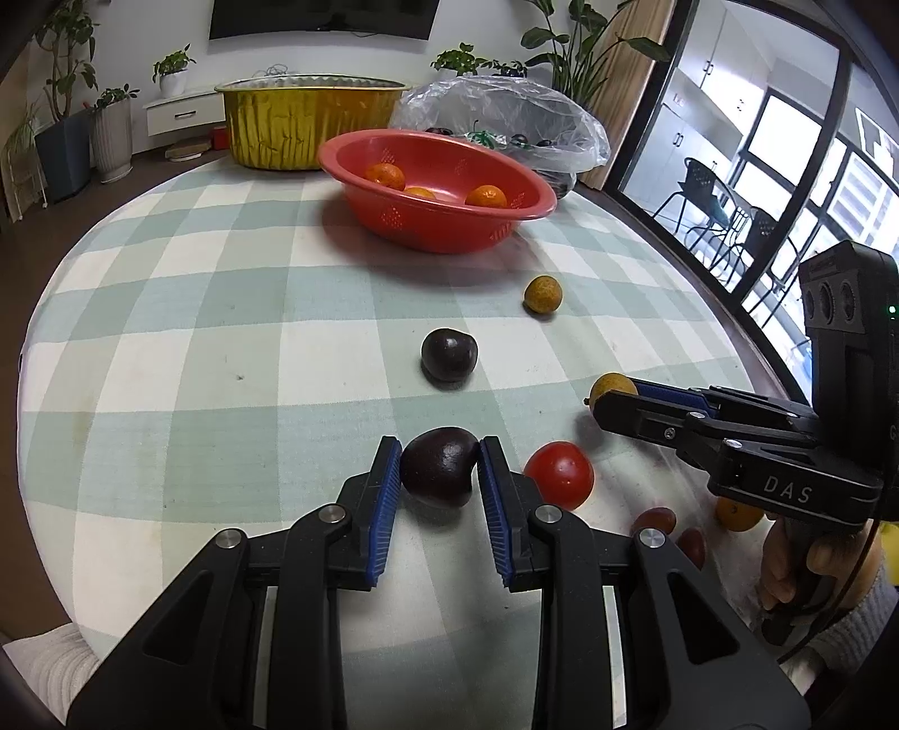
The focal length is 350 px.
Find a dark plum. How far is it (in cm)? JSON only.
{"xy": [439, 468], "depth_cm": 11.0}
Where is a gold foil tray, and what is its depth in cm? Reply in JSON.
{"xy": [293, 126], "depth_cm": 26.7}
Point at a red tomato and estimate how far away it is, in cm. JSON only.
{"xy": [558, 473], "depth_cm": 12.8}
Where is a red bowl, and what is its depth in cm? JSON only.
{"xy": [523, 210], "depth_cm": 21.2}
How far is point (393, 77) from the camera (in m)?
1.666
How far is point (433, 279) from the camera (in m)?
0.233
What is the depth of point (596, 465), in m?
0.164
